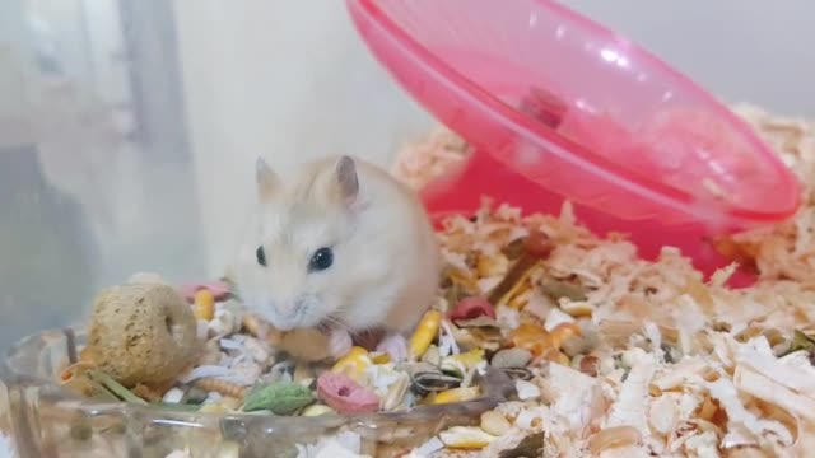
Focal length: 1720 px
- Give your best guess for how wide the hamster near <338, 253> is. Give it in m. Answer in a sentence.
- That'd be about 0.049 m.
- Report the depth value at the hamster near <338, 253>. Give it in m. Answer in a sentence.
- The depth is 0.481 m.
- What's the depth of the yellow seed near <466, 438> in this frame, in m? Answer in a sentence.
- The yellow seed near <466, 438> sits about 0.437 m away.
- Please tell me how long the pink pellet near <345, 395> is. Give it in m. Answer in a sentence.
- That's around 0.018 m.
- How long would the yellow seed near <466, 438> be if I held it up to a ruler, in m? Tell me briefly.
- Roughly 0.014 m.
